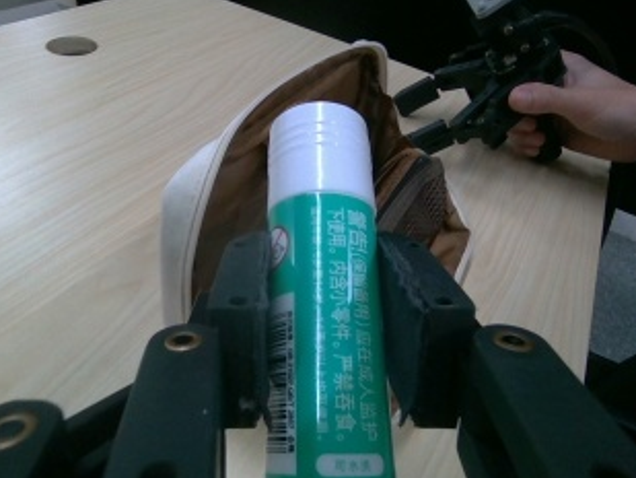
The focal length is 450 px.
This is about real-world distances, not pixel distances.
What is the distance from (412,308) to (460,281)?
234 millimetres

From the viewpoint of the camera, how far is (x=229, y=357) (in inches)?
2.92

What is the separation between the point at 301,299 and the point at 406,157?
0.228 meters

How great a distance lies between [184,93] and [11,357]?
290 mm

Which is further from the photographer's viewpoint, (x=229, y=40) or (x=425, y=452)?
(x=229, y=40)

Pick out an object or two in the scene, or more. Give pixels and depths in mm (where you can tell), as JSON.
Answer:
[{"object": "small dark round disc", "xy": [71, 46], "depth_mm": 444}, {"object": "open brown pencil case", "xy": [377, 149]}, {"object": "green glue stick", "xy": [322, 293], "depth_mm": 89}]

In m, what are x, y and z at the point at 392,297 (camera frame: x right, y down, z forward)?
(0.014, 0.012, 0.090)

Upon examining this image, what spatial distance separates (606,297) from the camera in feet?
4.614

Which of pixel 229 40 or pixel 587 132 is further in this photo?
pixel 229 40

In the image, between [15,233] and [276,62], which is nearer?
[15,233]

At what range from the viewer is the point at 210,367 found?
6.3 cm

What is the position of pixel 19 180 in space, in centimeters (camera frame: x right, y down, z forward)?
(-20.7, -4.1, 29.0)

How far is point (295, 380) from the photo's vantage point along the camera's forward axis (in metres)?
0.083

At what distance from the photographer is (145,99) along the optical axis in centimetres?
39.4

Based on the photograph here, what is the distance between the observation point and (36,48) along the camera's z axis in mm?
425

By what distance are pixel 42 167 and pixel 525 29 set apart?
0.375 meters

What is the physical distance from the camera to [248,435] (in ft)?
0.667

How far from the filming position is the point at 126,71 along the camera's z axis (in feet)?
1.395
